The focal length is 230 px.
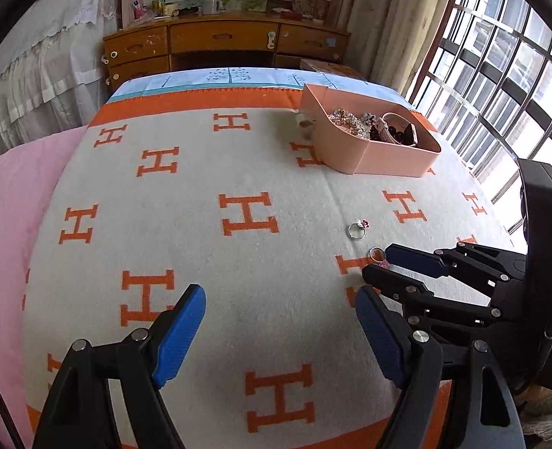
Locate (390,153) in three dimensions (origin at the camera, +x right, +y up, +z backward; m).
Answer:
(0.126, 0.079, -0.227)

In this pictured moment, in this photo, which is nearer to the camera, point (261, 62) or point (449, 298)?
point (449, 298)

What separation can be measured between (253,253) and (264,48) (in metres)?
1.06

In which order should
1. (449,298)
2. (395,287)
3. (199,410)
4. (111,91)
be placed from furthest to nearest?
(111,91) → (449,298) → (395,287) → (199,410)

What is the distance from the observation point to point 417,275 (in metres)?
0.18

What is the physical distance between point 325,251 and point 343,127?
18.2cm

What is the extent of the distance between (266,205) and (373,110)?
253 mm

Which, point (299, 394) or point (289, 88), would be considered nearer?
point (299, 394)

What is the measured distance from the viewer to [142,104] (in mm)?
292

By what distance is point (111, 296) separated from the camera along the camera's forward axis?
140 millimetres

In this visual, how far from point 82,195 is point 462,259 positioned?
35.9 centimetres

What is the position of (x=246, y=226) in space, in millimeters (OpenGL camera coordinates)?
(-24, -2, -192)

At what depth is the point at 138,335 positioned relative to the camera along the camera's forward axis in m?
0.07

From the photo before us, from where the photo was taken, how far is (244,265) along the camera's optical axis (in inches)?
6.79

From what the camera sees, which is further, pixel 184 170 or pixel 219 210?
pixel 184 170

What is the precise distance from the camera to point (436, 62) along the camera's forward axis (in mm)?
629

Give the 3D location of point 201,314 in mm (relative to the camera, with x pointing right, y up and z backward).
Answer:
(-38, -46, -108)

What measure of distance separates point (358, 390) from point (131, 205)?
0.24 m

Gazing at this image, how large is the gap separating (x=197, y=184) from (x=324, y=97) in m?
0.22

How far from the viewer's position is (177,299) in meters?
0.15

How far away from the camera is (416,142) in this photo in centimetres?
26.2

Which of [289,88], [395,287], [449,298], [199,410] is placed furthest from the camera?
[289,88]

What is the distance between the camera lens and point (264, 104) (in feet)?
1.03
